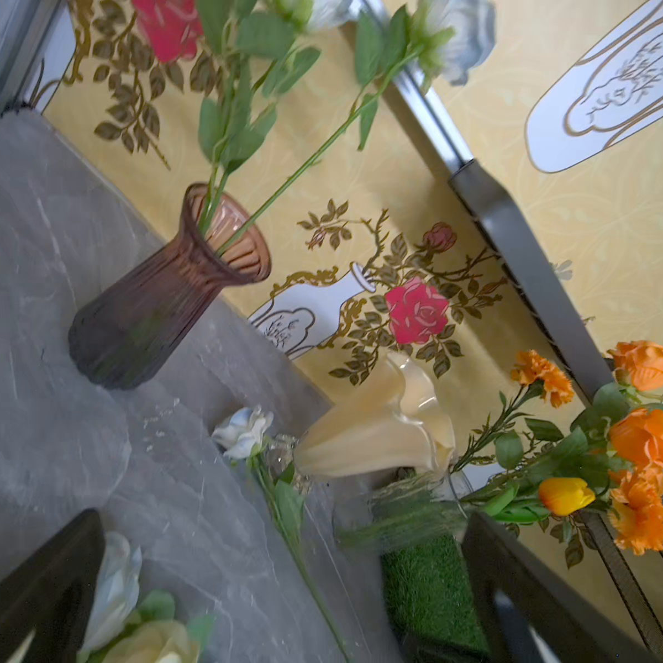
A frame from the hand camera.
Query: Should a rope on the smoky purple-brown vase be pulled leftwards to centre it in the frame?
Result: no
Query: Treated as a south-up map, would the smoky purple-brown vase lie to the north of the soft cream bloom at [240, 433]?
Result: no
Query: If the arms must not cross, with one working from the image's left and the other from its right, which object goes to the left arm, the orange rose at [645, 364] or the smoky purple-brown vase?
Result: the smoky purple-brown vase
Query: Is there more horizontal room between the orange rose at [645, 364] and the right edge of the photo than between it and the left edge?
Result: no
